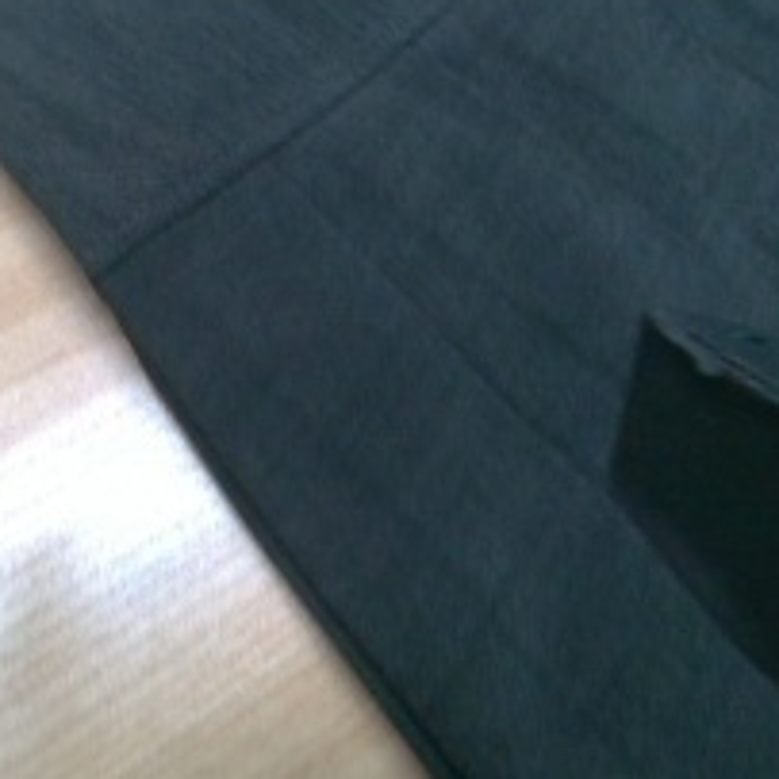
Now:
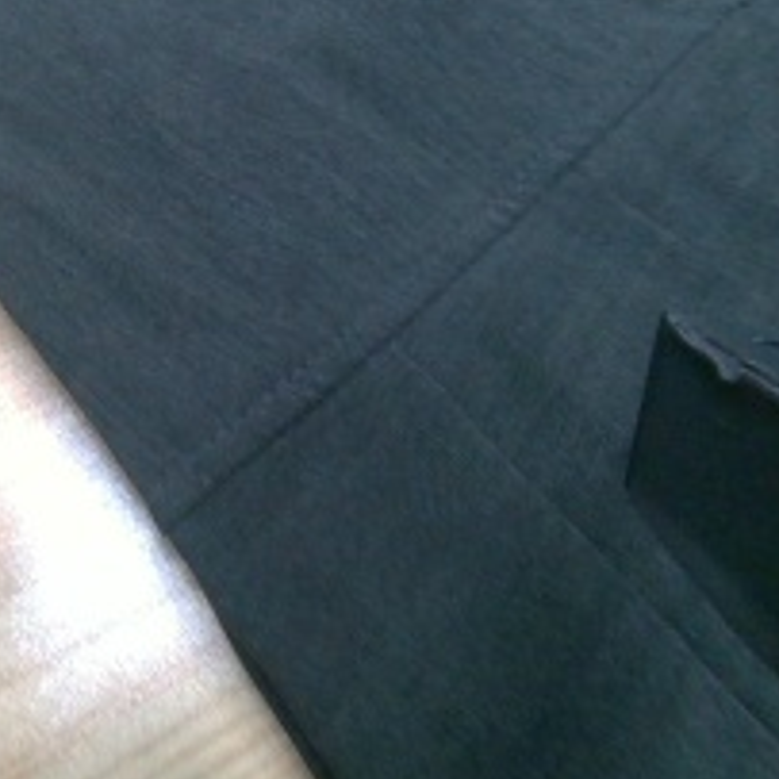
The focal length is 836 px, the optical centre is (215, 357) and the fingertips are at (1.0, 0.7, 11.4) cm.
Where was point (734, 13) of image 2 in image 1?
out of view
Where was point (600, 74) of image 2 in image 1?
out of view
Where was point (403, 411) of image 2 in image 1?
[268, 205]
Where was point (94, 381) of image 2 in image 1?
[44, 184]
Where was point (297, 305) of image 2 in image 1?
[195, 135]
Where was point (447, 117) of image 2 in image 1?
[319, 8]
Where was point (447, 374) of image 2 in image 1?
[304, 182]
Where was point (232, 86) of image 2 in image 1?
out of view
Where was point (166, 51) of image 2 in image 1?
out of view
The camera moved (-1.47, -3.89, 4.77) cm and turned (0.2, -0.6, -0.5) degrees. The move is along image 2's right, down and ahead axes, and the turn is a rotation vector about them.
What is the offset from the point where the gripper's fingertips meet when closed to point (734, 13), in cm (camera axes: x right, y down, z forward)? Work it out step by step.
In image 1: out of view, so can't triangulate
Depth ≈ 15.9 cm
Right of the camera = (x − centre x) × depth ÷ focal length = (734 − 215) × 15.9 ÷ 836 = 9.9 cm
Down from the camera = (y − centre y) × depth ÷ focal length = (13 − 357) × 15.9 ÷ 836 = -6.5 cm
From the fingertips = (right, down, depth) − fingertips = (9.9, -6.5, 15.9) − (1.0, 0.7, 11.4) = (8.9, -7.2, 4.5) cm
Would the fingertips close on that exact spot? no
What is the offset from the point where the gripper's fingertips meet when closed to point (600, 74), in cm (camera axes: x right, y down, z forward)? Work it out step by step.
In image 1: out of view, so can't triangulate
Depth ≈ 15.3 cm
Right of the camera = (x − centre x) × depth ÷ focal length = (600 − 215) × 15.3 ÷ 836 = 7.0 cm
Down from the camera = (y − centre y) × depth ÷ focal length = (74 − 357) × 15.3 ÷ 836 = -5.2 cm
From the fingertips = (right, down, depth) − fingertips = (7.0, -5.2, 15.3) − (1.0, 0.7, 11.4) = (6.0, -5.9, 3.9) cm
Would the fingertips close on that exact spot? no
